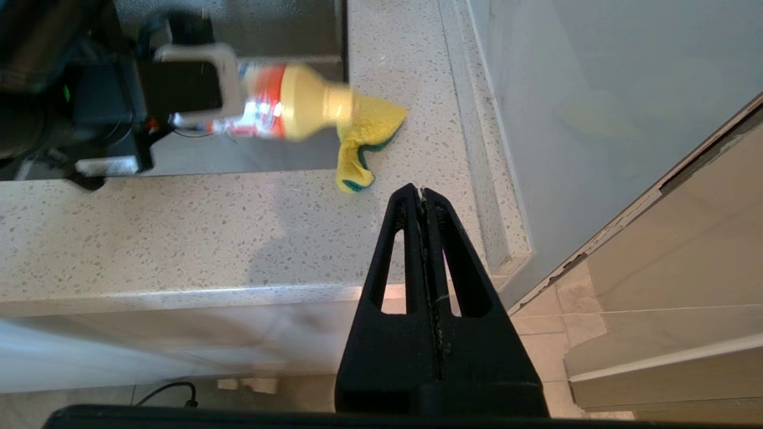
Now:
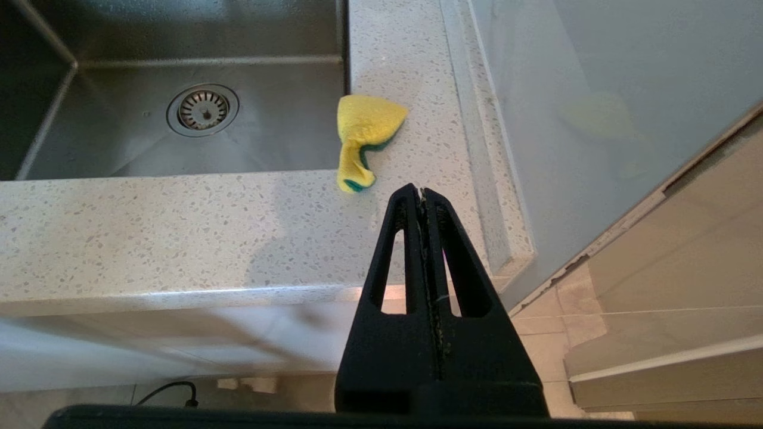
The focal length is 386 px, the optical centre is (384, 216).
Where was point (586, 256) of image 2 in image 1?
[584, 254]
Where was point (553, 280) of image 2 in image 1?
[551, 278]
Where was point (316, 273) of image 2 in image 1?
[315, 273]
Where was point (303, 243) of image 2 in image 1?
[301, 243]
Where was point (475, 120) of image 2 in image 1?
[474, 119]
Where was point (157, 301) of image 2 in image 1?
[156, 300]
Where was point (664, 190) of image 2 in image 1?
[660, 188]
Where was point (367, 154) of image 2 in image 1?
[365, 153]
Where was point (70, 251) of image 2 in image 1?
[68, 250]
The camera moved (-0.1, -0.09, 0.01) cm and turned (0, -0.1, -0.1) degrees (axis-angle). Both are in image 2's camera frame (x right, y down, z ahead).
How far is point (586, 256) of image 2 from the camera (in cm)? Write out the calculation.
Same point in image 1: (584, 254)
Lens distortion: small
Corrected for the turn = (584, 254) rotated by (0, 0.1, 0.1) degrees = (585, 254)
Shift in y = 254 - 256 = -2 px, too small to triangulate
Estimated depth ≈ 22.1 cm
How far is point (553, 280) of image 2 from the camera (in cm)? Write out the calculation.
Same point in image 1: (551, 278)
Lens distortion: small
Corrected for the turn = (551, 278) rotated by (0, 0.1, 0.1) degrees = (552, 278)
Shift in y = 278 - 280 = -2 px, too small to triangulate
Estimated depth ≈ 26.6 cm
